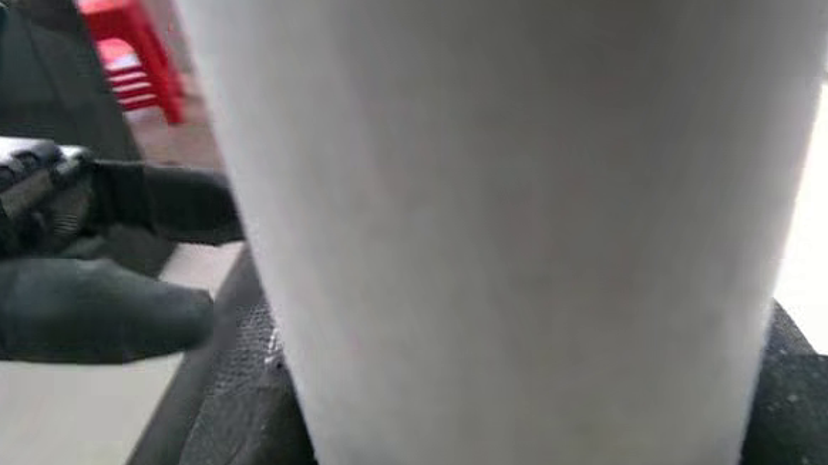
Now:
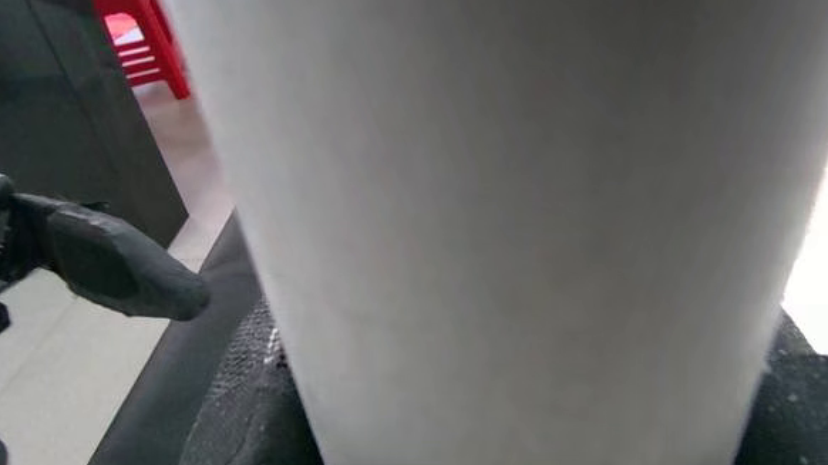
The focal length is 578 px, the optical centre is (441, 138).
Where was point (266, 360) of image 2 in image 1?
on the gripper
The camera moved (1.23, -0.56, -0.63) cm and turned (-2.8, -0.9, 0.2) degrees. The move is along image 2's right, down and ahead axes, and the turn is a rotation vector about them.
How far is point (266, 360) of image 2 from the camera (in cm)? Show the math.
Match in image 1: it moves with the camera, so can't triangulate
Depth ≈ 6.6 cm
